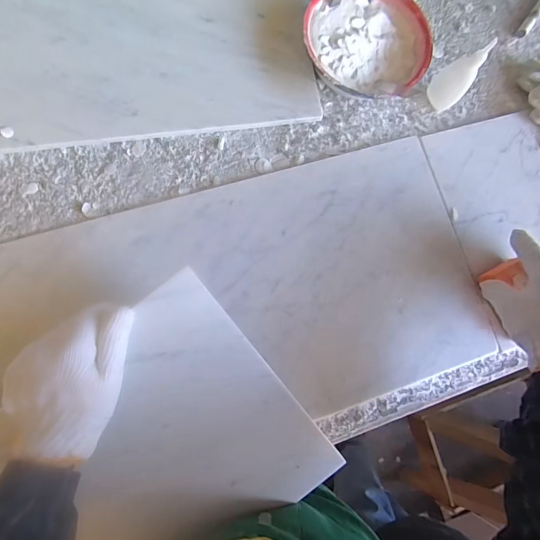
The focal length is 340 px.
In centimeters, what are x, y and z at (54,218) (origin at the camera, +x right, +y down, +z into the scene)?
(-25.8, -6.1, 39.1)

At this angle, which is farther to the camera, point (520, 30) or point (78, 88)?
point (520, 30)

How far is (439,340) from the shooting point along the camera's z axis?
0.450m

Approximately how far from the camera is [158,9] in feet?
1.453

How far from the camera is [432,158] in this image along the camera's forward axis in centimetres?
49.6

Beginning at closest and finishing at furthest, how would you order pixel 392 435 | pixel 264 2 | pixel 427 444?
1. pixel 264 2
2. pixel 427 444
3. pixel 392 435

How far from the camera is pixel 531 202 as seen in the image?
51.3 centimetres

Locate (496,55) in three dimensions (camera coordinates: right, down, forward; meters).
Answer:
(0.323, -0.307, 0.554)

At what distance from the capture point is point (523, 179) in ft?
1.685

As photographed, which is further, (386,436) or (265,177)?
(386,436)

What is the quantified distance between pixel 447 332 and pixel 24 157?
0.560 meters

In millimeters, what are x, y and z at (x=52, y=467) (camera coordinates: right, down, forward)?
(-173, 157, 248)

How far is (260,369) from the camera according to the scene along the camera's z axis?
1.171ft

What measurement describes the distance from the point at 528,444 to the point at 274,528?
25.8 cm

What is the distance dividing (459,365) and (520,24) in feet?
1.654

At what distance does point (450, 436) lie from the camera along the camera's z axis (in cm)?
122.8

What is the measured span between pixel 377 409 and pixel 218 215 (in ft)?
1.011

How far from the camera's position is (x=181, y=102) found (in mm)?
439

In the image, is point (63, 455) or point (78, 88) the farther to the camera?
point (78, 88)

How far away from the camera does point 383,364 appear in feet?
1.424

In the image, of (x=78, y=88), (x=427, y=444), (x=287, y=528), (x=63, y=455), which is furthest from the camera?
(x=427, y=444)

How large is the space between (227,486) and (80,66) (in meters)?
0.520

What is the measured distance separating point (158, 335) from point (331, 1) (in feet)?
1.510
